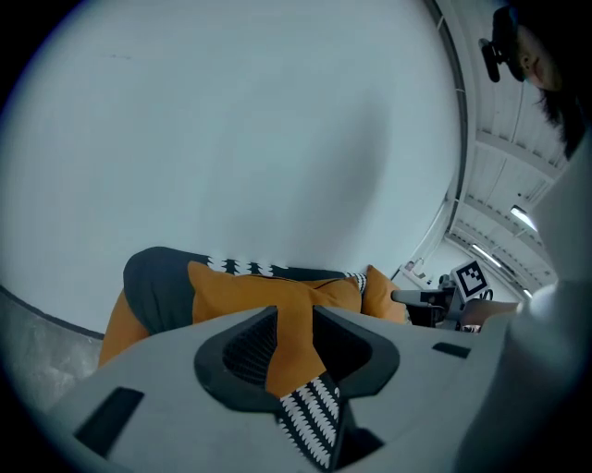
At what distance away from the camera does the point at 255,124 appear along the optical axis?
236 mm

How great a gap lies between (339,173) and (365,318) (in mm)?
402

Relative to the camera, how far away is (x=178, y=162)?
0.665ft

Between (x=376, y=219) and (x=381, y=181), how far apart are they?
7.19 inches

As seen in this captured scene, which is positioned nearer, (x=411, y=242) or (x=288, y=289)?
(x=288, y=289)

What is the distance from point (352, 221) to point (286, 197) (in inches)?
12.13

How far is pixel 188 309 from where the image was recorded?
22.2cm

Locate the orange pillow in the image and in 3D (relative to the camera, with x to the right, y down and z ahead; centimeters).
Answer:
[241, 290], at (-9.3, 9.4, 22.7)

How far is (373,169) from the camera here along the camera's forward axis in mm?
443

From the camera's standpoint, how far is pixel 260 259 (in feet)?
1.350

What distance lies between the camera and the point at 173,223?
0.248m

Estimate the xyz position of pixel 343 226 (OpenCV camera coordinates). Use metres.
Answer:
(0.184, -0.039, 0.515)

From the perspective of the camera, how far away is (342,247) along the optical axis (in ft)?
1.899

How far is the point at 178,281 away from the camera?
240 mm

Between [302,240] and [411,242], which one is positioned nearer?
[302,240]

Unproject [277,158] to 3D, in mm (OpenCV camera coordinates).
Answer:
(-39, -180, 294)

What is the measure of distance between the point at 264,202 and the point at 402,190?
723 mm
